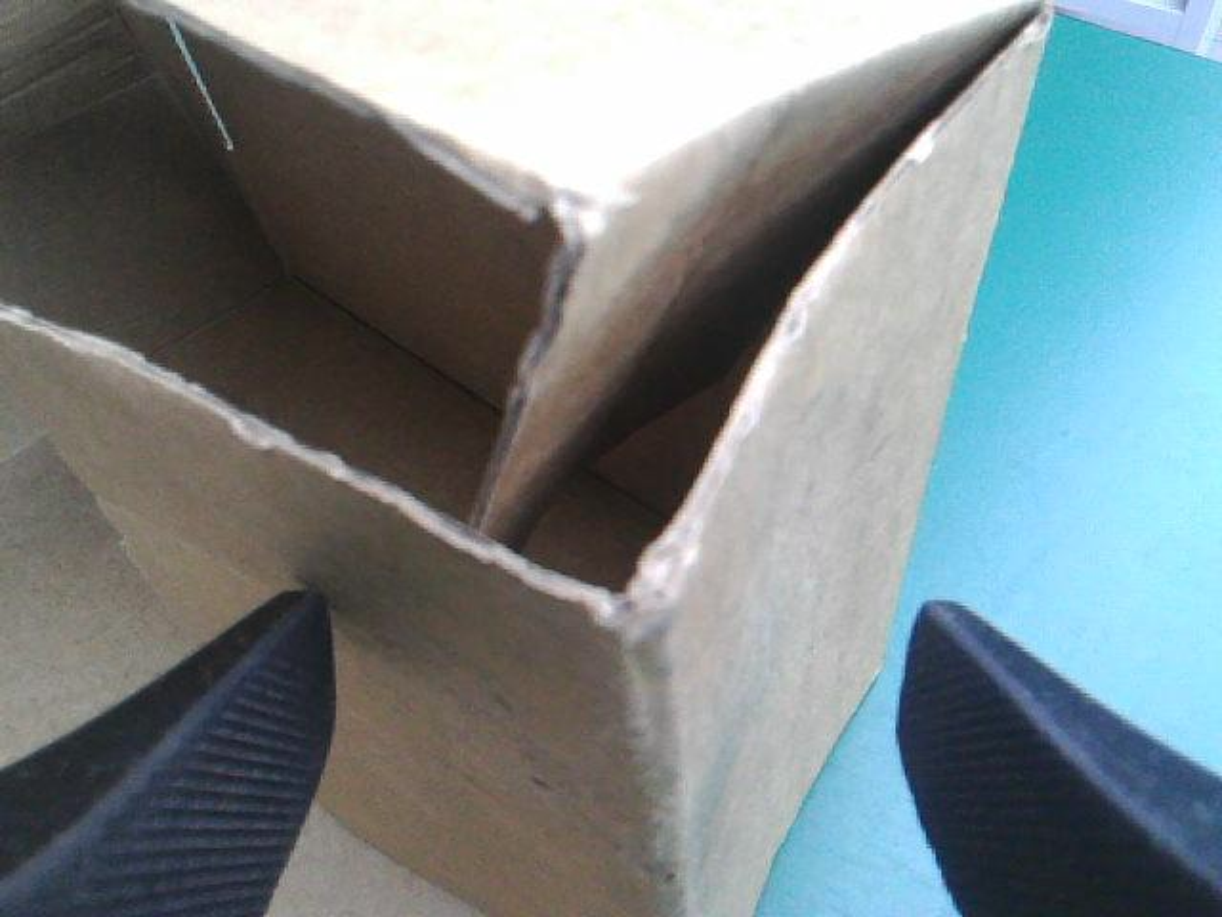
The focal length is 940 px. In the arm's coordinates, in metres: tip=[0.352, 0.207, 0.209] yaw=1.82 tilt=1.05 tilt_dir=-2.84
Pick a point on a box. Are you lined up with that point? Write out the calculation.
Box: at (587, 667)
Spot straight below the gripper: (656, 905)
Error right in the picture ~ -0.001 m
Error up in the picture ~ -0.014 m (as if seen from straight overhead; perspective puts the point's pixel above the landing spot)
Picture right, in the arm's axes = (cos(yaw), sin(yaw)) = (cos(1.82), sin(1.82)) = (-0.247, 0.969)
Picture up, in the arm's axes = (-sin(yaw), cos(yaw)) = (-0.969, -0.247)
Move = error right * picture right + error up * picture up = -0.001 * (-0.247, 0.969) + (-0.014) * (-0.969, -0.247) = (0.014, 0.002) m
Goal = tip + move = (0.352, 0.207) + (0.014, 0.002) = (0.366, 0.209) m
Distance to move = sqrt(0.014**2 + 0.002**2) = 0.014 m
Lined up (within 0.02 m)? 0.014 < 0.02, so yes
